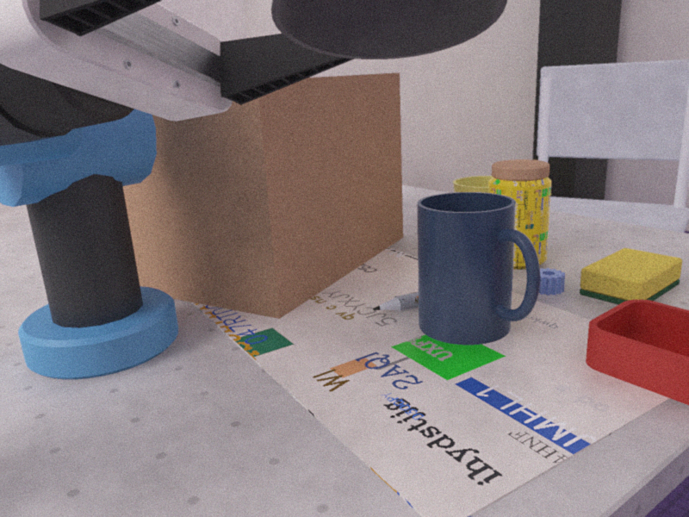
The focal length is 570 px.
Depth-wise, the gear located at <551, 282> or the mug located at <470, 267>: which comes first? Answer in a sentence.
The mug is in front.
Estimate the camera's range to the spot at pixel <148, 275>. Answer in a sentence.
It's about 24.7 inches away.
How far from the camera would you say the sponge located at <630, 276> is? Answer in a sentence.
It's roughly 21.1 inches from the lens.
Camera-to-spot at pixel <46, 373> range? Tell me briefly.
Maybe 18.1 inches.
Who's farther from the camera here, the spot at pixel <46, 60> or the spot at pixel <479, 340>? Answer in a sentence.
The spot at pixel <479, 340> is further away.
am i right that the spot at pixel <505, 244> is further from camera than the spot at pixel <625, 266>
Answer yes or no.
no
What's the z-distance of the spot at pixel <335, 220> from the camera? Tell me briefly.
24.6 inches.
